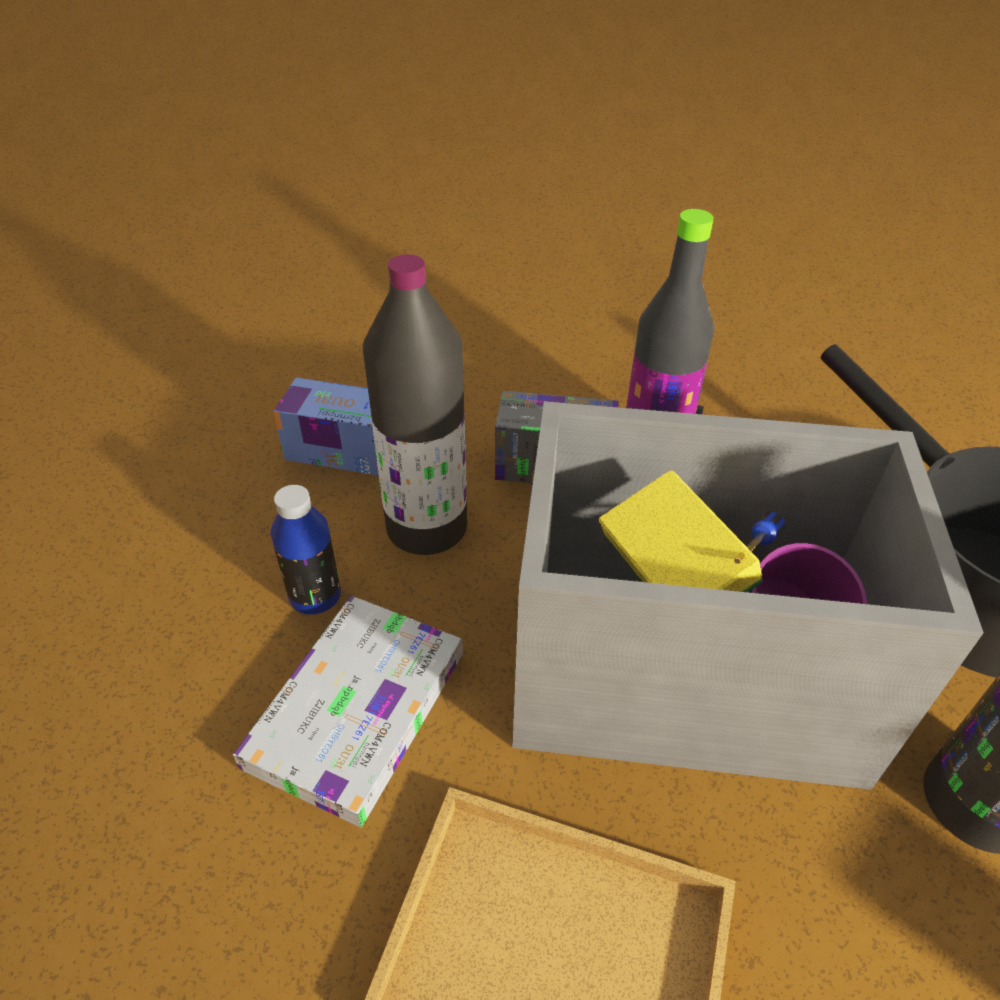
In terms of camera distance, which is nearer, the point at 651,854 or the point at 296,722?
the point at 651,854

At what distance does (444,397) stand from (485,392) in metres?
0.334

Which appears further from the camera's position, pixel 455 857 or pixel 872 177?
pixel 872 177

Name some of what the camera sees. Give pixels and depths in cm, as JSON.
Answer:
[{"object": "box", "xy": [327, 426], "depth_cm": 91.2}, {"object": "screwdriver", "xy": [764, 532], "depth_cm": 66.3}]

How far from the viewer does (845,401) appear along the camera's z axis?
1054 mm

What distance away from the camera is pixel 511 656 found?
777 mm

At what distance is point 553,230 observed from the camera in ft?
4.488

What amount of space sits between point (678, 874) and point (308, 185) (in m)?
1.293

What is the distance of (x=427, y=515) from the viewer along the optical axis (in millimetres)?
823

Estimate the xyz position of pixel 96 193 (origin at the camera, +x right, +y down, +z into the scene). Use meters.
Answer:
(-0.706, -0.536, 1.448)

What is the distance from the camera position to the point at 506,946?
59.8 cm

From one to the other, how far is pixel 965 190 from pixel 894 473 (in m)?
1.111

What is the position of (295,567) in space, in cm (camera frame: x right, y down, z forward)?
(-18.8, 6.2, 75.9)

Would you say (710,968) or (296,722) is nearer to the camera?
(710,968)

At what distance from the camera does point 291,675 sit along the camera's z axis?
760 mm

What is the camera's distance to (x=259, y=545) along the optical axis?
2.861 ft

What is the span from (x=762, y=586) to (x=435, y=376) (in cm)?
33.3

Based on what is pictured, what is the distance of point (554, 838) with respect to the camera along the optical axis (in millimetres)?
648
